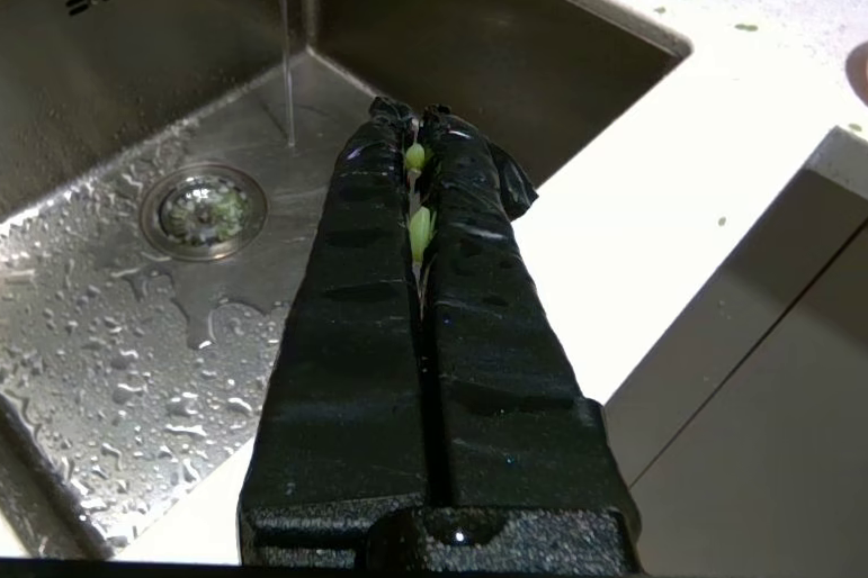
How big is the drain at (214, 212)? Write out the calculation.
Actual span ≈ 11.7 cm
Edge pixels: (141, 212), (266, 212)
Span in pixels = 266 − 141 = 125 px
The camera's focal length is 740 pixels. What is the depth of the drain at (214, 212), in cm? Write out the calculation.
Depth = focal length × actual span / span in pixels = 740 × 11.7 / 125 = 69.3 cm
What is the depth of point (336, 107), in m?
0.79
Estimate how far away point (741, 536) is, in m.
0.78
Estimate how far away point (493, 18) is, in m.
0.64
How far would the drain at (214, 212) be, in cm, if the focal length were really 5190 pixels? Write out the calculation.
Depth = focal length × actual span / span in pixels = 5190 × 11.7 / 125 = 485.8 cm
